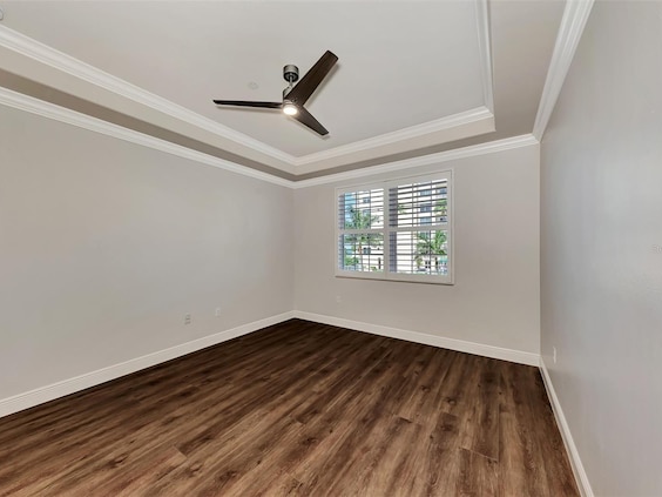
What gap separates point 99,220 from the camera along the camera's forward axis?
2.57 metres

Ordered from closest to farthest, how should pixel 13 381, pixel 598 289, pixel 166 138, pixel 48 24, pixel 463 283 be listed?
pixel 598 289, pixel 48 24, pixel 13 381, pixel 166 138, pixel 463 283

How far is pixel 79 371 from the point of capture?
242 cm

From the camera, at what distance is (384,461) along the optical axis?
1.71 m

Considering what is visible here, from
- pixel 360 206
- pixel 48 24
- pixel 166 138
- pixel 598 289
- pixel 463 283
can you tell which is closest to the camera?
pixel 598 289

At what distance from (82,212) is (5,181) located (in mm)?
518

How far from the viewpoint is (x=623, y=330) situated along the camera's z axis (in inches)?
42.7

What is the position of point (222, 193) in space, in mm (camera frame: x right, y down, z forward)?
(-1530, -772, 3766)

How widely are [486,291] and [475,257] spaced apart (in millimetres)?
421

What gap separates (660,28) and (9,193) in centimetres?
374

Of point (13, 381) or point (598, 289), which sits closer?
point (598, 289)

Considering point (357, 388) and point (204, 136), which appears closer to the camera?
point (357, 388)

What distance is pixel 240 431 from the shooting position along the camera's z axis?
1939 mm

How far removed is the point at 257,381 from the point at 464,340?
8.27ft

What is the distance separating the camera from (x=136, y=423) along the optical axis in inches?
78.4

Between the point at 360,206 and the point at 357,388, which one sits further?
the point at 360,206

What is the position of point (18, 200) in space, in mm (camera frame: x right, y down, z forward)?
(-2548, -392, 2107)

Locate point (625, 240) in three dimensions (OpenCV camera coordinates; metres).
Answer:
(1.09, -0.03, 1.08)

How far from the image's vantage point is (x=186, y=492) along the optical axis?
1434 millimetres

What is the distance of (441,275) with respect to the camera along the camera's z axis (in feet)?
12.1

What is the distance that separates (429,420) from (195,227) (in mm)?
3215

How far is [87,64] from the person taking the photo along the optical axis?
2.10m

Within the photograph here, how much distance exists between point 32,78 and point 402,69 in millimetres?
2796
